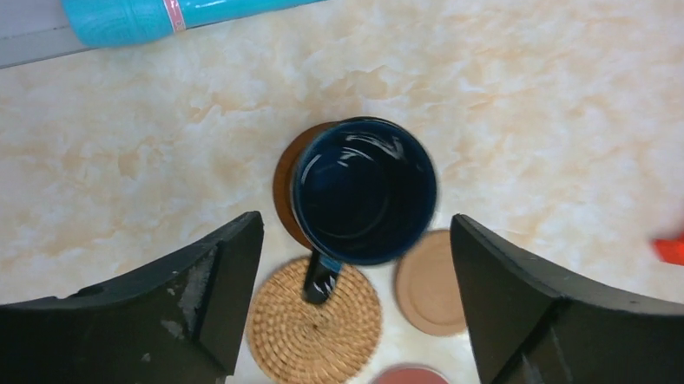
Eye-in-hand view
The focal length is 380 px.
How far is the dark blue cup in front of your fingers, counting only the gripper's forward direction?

Approx. 10.9 cm.

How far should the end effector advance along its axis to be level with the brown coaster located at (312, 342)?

Approx. 0.9 cm.

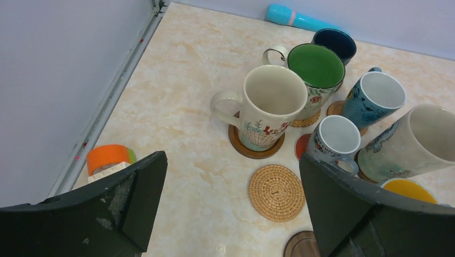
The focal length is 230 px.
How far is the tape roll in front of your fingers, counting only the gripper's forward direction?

Approx. 11.5 cm.

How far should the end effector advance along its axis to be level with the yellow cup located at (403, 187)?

Approx. 5.9 cm.

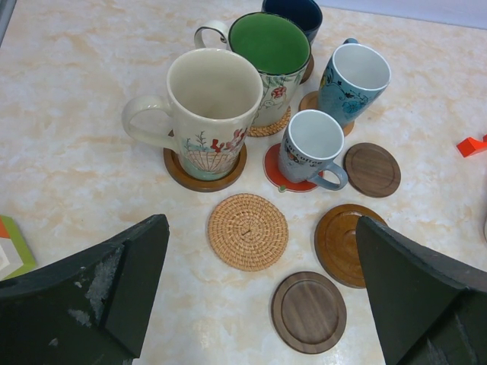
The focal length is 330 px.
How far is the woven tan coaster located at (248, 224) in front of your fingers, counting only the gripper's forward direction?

Approx. 14.2 cm.

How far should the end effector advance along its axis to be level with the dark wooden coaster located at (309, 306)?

Approx. 5.5 cm.

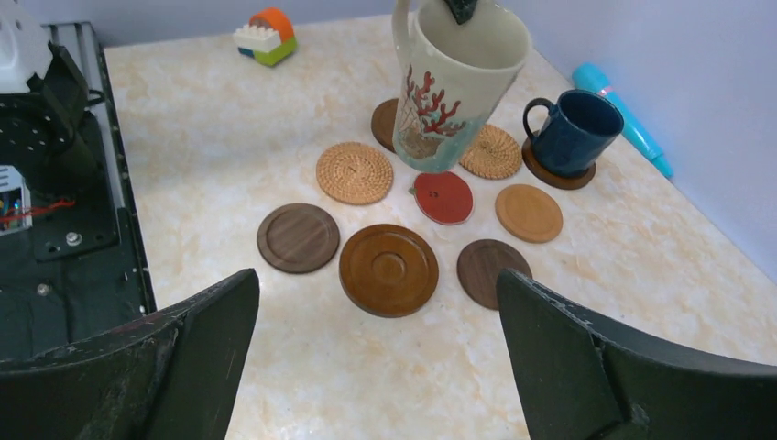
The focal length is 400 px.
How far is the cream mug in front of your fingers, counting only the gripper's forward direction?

Approx. 18.6 cm.

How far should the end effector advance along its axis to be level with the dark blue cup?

Approx. 32.4 cm.

